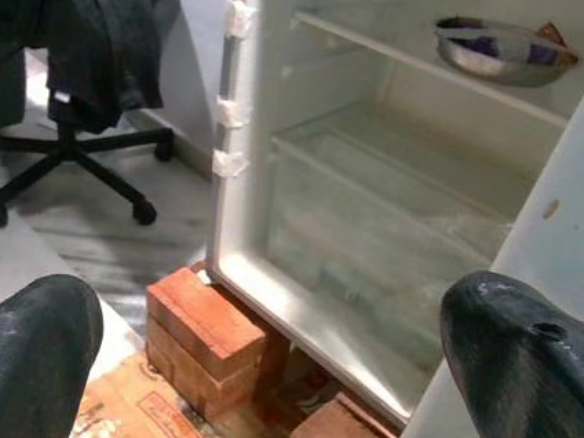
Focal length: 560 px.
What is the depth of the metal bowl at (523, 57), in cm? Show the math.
Actual span: about 14.0 cm
Opposite edges: (437, 42), (572, 66)
Span in the image = sqrt((572 - 437)^2 + (66 - 42)^2) = 137 px
Distance from the camera = focal length * actual span / span in the image = 560 * 14.0 / 137 = 57.2 cm
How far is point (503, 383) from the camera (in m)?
0.080
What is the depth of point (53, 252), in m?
1.267
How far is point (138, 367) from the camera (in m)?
1.054
